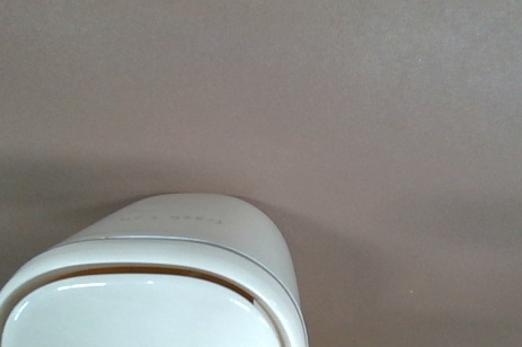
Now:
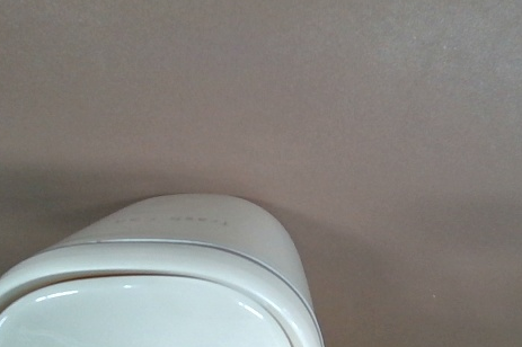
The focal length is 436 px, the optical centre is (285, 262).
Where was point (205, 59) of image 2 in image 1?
[198, 69]
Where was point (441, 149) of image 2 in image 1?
[417, 153]
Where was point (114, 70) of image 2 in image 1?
[114, 79]
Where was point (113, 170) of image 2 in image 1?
[113, 171]
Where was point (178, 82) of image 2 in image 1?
[173, 91]
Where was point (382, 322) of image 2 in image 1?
[363, 313]
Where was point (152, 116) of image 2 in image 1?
[150, 122]
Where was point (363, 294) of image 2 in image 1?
[345, 287]
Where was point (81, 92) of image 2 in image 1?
[84, 100]
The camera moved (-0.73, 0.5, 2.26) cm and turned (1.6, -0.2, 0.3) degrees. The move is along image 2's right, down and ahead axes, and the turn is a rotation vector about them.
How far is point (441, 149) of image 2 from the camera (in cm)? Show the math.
In image 1: (417, 153)
Lens distortion: small
Without the rotation = (417, 153) rotated by (-1.6, 0.2, -0.3) degrees = (417, 165)
Disparity in x = 417 - 441 = -24 px
Pixels from centre = 417 - 285 = 132 px
Depth = (focal length × move right - pixels from centre × move ahead) / disparity = (436 × (-0.73) - 132 × 2.26) / (-24) = (-318.28 - 298.32) / (-24) = -616.6 / (-24) = 25.7 cm
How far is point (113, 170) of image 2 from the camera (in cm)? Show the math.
In image 1: (113, 171)
Lens distortion: small
Without the rotation = (113, 171) rotated by (-1.6, 0.2, -0.3) degrees = (115, 185)
Disparity in y = 185 - 170 = 15 px
Pixels from centre = 185 - 262 = -77 px
Depth = (focal length × move down - pixels from centre × move ahead) / disparity = (436 × 0.5 - (-77) × 2.26) / 15 = (218 - (-174.02)) / 15 = 392.02 / 15 = 26.1 cm
